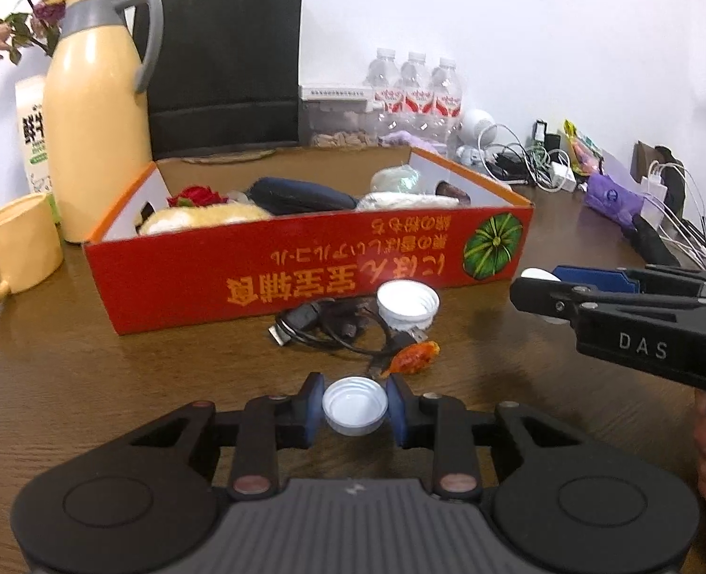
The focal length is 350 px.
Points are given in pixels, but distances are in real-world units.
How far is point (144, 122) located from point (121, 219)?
19.3cm

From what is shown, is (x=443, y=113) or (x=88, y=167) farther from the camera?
(x=443, y=113)

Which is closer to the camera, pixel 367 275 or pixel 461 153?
pixel 367 275

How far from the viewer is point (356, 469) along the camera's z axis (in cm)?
14.4

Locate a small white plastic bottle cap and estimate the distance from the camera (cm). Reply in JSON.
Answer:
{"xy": [355, 406], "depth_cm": 12.9}

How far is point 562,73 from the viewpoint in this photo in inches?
24.89

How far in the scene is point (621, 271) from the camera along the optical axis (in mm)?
158

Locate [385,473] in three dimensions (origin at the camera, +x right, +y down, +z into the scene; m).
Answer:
(0.014, 0.083, 0.142)

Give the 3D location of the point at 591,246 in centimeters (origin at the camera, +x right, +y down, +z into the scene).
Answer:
(31.5, -5.6, 38.8)

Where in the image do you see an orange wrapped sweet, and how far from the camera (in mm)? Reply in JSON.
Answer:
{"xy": [413, 355], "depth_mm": 189}

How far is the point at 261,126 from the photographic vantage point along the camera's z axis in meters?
0.461

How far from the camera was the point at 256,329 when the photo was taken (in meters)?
0.218

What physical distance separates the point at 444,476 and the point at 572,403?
0.537 feet

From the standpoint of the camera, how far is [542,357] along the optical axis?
0.210 metres

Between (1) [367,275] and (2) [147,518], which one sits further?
(1) [367,275]

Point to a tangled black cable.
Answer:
[330,327]

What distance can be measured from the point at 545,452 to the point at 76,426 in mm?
213

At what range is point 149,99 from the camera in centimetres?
39.5

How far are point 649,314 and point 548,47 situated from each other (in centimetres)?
83.4

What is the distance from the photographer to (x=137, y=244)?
17.3 cm

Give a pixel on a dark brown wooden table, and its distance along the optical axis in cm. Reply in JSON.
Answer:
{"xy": [75, 357], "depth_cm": 18.0}
